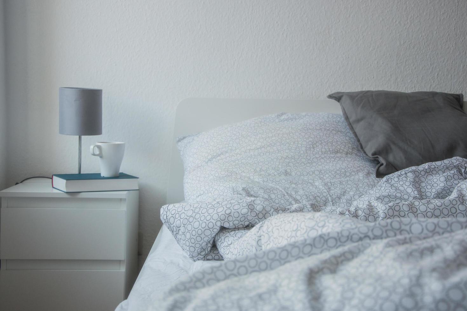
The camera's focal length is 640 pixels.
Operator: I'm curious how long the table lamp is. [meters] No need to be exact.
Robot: Roughly 0.3 meters.
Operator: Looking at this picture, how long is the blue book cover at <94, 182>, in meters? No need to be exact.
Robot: Roughly 0.3 meters.
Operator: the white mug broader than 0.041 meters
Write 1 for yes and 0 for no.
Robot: 1
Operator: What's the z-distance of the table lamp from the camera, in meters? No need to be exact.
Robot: Roughly 2.1 meters.
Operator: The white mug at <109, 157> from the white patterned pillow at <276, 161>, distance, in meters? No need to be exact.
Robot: Roughly 0.6 meters.
